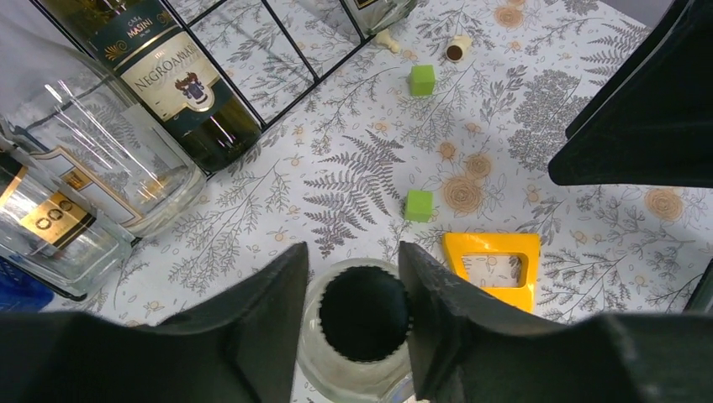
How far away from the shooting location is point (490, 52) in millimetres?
468

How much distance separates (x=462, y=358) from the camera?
0.069 metres

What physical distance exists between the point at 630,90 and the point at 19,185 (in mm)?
397

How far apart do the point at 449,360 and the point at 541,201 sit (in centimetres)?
36.4

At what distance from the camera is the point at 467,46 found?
0.456m

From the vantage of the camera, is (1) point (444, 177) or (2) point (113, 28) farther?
(1) point (444, 177)

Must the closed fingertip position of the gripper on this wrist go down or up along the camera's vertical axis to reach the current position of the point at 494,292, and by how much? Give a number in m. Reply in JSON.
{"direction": "down", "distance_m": 0.064}

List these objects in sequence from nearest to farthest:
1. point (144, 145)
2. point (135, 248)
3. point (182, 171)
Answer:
point (144, 145) < point (182, 171) < point (135, 248)

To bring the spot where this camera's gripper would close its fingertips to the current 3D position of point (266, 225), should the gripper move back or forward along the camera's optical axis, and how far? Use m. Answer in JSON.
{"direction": "forward", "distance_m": 0.233}

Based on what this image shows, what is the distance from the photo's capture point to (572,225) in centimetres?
38.3

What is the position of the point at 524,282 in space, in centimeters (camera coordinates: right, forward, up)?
(16.0, 34.7, -7.4)

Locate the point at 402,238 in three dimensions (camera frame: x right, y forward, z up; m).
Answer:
(0.046, 0.377, -0.034)

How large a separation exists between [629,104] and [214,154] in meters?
0.327

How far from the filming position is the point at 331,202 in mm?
392

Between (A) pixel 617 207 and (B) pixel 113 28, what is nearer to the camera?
(B) pixel 113 28

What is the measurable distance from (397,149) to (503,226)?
142 mm

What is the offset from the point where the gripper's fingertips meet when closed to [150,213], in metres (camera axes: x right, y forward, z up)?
(-0.181, 0.166, 0.011)

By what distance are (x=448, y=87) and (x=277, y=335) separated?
0.419 metres

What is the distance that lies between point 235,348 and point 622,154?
170 mm

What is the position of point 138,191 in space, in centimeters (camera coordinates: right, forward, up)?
(-19.0, 31.0, 1.3)

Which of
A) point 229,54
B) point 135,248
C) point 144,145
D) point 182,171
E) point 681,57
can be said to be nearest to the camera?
point 681,57

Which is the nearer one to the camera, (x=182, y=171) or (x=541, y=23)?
(x=182, y=171)

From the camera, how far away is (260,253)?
371mm

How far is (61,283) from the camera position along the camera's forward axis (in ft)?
1.023

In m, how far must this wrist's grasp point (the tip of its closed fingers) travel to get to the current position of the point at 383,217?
0.238

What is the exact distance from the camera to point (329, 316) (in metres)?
0.105

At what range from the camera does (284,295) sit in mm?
101
